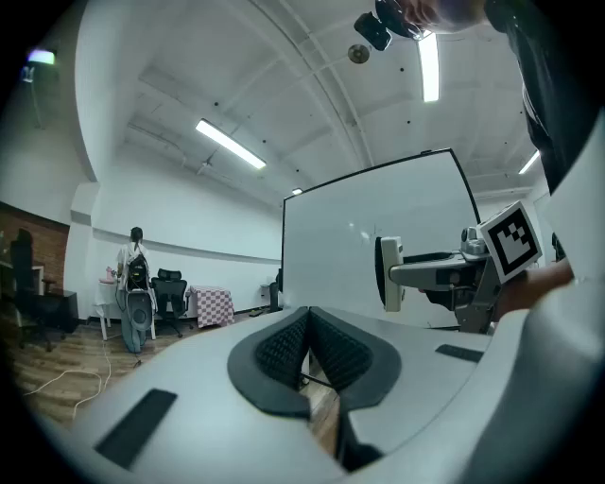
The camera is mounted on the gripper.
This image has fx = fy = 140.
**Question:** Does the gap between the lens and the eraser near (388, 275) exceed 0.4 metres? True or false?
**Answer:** false

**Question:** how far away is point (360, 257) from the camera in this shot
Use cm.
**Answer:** approximately 73.6 centimetres

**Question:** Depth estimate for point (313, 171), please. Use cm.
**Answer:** approximately 320.1 centimetres

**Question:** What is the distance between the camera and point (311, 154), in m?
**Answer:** approximately 2.676 metres

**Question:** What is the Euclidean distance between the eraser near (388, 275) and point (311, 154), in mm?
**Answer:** approximately 3085 millimetres

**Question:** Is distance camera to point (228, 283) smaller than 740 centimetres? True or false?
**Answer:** true

